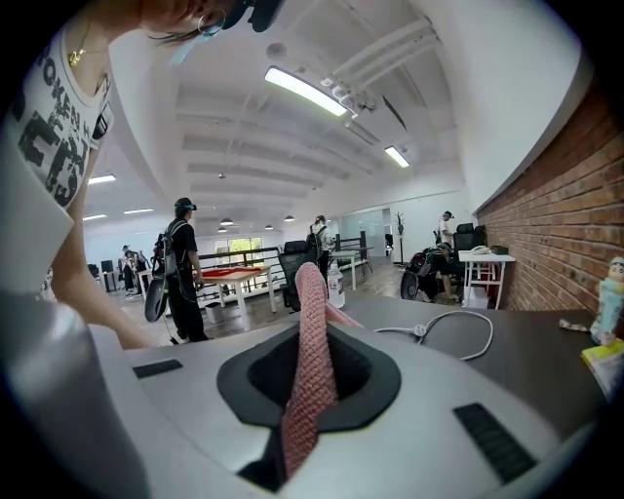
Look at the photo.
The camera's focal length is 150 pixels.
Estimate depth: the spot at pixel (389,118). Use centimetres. about 174.4 centimetres
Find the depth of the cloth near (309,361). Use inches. about 2.7 inches
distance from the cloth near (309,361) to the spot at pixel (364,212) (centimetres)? about 599.1 centimetres
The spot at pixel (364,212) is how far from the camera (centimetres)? about 555.3 centimetres
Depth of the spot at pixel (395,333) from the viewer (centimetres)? about 40.0 centimetres
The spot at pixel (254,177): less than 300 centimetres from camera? nope
